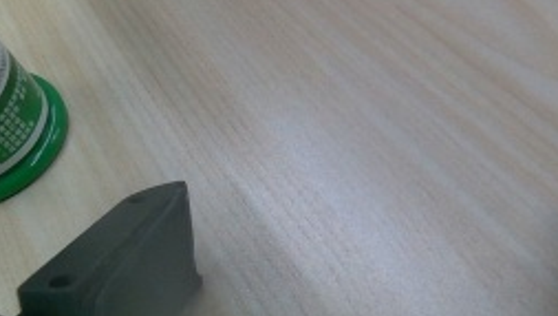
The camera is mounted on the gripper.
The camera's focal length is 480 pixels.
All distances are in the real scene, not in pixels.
distance between the spot at pixel column 453, row 51 and the spot at pixel column 71, row 16 = 11.0 centimeters.
the spot at pixel column 181, row 228 distance from lens = 8.7 centimeters.
sensor-to-spot at pixel column 353, row 109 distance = 12.1 centimeters.
real distance the spot at pixel column 181, row 228 to the spot at pixel column 219, row 36 = 7.0 centimeters.
point-to-point distance the spot at pixel column 479, row 25–the spot at pixel column 237, row 107 = 7.2 centimeters.
depth reading for the spot at pixel column 453, row 51 = 12.7 centimeters.
the spot at pixel column 71, row 16 camera distance = 15.0 centimeters.
